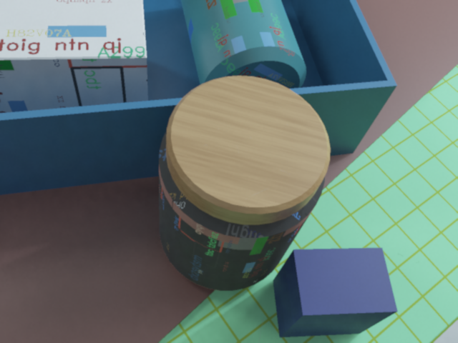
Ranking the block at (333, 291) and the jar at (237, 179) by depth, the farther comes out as the block.
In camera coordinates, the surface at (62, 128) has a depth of 25.1 centimetres.
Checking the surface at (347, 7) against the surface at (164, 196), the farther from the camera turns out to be the surface at (347, 7).
